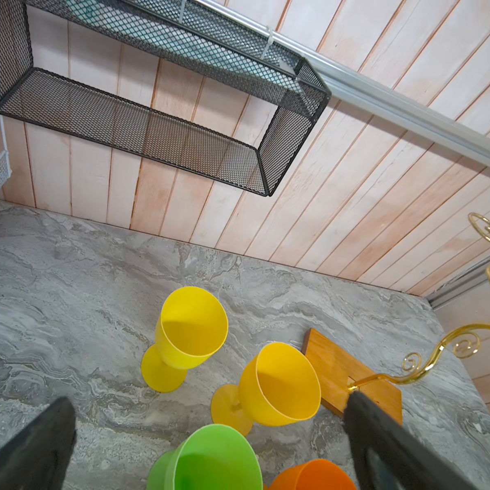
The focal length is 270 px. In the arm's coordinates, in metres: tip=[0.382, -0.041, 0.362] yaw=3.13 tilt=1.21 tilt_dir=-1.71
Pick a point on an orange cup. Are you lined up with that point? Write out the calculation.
Orange cup: at (316, 475)
Going straight down, the gripper lands at: (117, 488)
Error right in the image ≈ 0.197 m
Error up in the image ≈ 0.003 m
Image right, in the arm's axes = (cos(yaw), sin(yaw)) = (cos(3.13), sin(3.13)) = (-1.000, 0.012)
Image up, in the arm's axes = (-sin(yaw), cos(yaw)) = (-0.012, -1.000)
Move = error right * image right + error up * image up = 0.197 * (-1.000, 0.012) + 0.003 * (-0.012, -1.000) = (-0.197, -0.001) m
Target = tip + move = (0.382, -0.041) + (-0.197, -0.001) = (0.185, -0.042) m
Distance to move = sqrt((-0.197)^2 + (-0.001)^2) = 0.197 m
Lined up (within 0.02 m)? 0.197 >= 0.02, so no
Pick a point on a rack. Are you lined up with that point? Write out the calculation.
Rack: at (123, 17)
Going straight down, the gripper lands at: (117, 488)
Error right in the image ≈ -0.084 m (measured parallel to the ground, though from here the point appears right of the landing spot)
Error up in the image ≈ 0.285 m
Image right, in the arm's axes = (cos(yaw), sin(yaw)) = (cos(3.13), sin(3.13)) = (-1.000, 0.012)
Image up, in the arm's axes = (-sin(yaw), cos(yaw)) = (-0.012, -1.000)
Move = error right * image right + error up * image up = -0.084 * (-1.000, 0.012) + 0.285 * (-0.012, -1.000) = (0.081, -0.286) m
Target = tip + move = (0.382, -0.041) + (0.081, -0.286) = (0.463, -0.327) m
Distance to move = sqrt(0.081^2 + (-0.286)^2) = 0.297 m
Lined up (within 0.02 m)? 0.297 >= 0.02, so no
